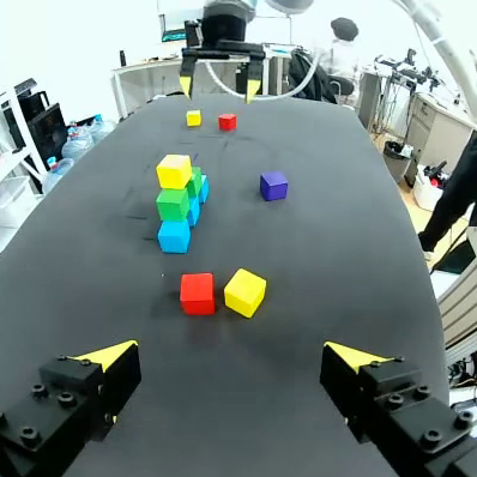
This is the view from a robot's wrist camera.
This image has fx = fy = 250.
With a horizontal ruler's zero at the left edge of the photo, which has the smaller reading, the purple cube seen at 272,181 or the green cube seen at 171,200? Format: JSON
=> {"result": "the green cube"}
Under the convention that brightness falls off with distance from the lens in a depth image, which object shows up more dimly, the yellow cube seen at 243,293 or the purple cube seen at 272,181? Format: JSON
=> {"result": "the purple cube"}
Someone says the purple cube seen at 272,181 is nearer to the camera than the yellow cube seen at 243,293. Are they right? Format: JSON
=> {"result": "no"}
If this image were shown on a transparent display and viewed from its back, is the green cube seen at 171,200 to the right or left of the yellow cube seen at 243,293? Format: JSON
=> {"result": "right"}
From the camera's view, to catch the red cube seen at 198,299 before it topples sideways into the purple cube seen at 272,181, put the support on its right or left side? Format: JSON
=> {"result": "right"}
